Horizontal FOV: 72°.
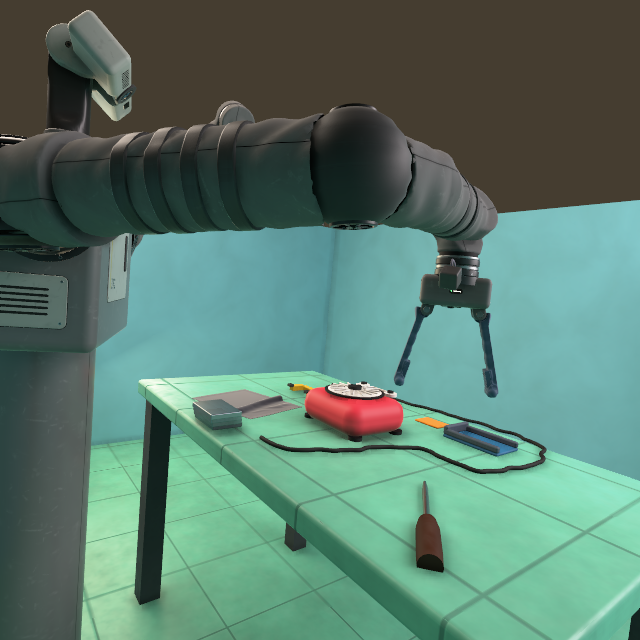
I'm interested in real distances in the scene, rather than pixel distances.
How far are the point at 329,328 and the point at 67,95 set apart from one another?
3.318m

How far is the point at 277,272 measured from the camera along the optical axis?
3.587 m

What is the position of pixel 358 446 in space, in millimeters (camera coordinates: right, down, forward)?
(92, 303, 1048)

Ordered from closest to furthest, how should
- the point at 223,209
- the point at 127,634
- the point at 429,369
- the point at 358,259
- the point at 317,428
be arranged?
the point at 223,209
the point at 317,428
the point at 127,634
the point at 429,369
the point at 358,259

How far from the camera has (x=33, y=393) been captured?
0.646m

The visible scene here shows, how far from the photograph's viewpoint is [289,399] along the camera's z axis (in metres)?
1.433

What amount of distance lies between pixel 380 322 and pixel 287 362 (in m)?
0.884

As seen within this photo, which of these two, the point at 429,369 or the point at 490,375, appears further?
the point at 429,369

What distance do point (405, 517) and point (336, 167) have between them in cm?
60.9

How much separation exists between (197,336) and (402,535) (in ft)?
9.089

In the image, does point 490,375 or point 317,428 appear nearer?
point 490,375

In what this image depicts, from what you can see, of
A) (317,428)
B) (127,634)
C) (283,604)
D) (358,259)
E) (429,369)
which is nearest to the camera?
(317,428)

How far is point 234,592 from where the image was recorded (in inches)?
64.11

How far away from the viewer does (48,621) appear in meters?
0.690

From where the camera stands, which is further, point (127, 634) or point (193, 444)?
point (193, 444)

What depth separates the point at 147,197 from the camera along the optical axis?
0.381m

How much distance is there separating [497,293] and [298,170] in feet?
8.346

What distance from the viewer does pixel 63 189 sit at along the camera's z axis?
394 millimetres

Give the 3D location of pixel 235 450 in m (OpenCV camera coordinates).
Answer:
(-0.184, 0.285, 0.956)

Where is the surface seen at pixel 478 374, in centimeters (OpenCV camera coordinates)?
(98.7, 33.9, 272.9)

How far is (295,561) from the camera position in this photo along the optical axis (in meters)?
1.845

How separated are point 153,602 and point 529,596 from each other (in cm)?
145.5

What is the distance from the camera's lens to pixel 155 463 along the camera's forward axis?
1.506 m
